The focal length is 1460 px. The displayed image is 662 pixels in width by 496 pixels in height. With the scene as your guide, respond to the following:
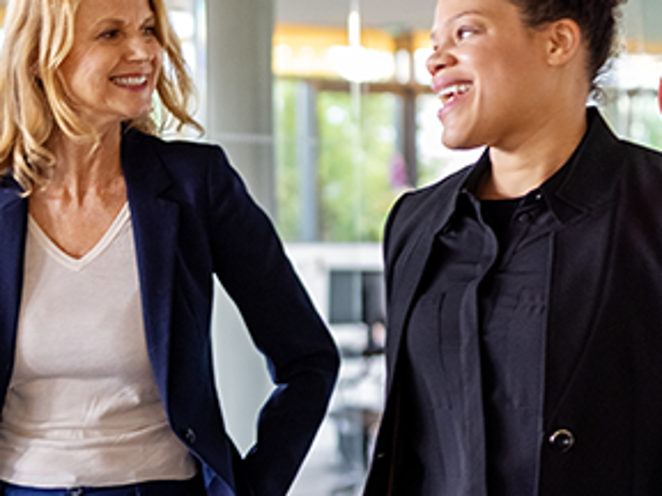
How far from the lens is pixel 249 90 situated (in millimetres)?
5267

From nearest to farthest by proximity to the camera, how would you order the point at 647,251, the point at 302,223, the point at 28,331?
the point at 647,251
the point at 28,331
the point at 302,223

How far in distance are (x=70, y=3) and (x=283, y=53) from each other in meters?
3.33

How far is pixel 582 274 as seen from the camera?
1560mm

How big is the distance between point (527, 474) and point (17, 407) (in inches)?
31.3

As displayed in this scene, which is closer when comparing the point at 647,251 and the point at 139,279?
the point at 647,251

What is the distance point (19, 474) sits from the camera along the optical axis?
78.8 inches

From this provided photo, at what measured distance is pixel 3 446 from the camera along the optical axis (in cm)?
202

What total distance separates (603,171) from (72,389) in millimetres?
806

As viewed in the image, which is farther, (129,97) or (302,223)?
(302,223)

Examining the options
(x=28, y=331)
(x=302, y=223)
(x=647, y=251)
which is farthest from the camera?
(x=302, y=223)

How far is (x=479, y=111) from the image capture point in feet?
5.35

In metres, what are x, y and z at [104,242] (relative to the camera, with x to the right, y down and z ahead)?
(-0.32, -0.01, 2.05)

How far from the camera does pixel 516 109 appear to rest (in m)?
1.63

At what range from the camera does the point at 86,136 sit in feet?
6.79

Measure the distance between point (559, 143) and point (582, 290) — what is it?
194mm

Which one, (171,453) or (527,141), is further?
(171,453)

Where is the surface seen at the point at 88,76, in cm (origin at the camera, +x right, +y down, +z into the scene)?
(-34, -24, 206)

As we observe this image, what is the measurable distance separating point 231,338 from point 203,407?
10.6 ft

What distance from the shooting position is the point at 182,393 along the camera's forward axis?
2000mm

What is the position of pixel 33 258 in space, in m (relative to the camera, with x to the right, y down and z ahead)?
(-0.41, 0.01, 2.05)

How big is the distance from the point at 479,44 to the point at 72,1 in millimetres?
679

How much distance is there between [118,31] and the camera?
6.83 ft
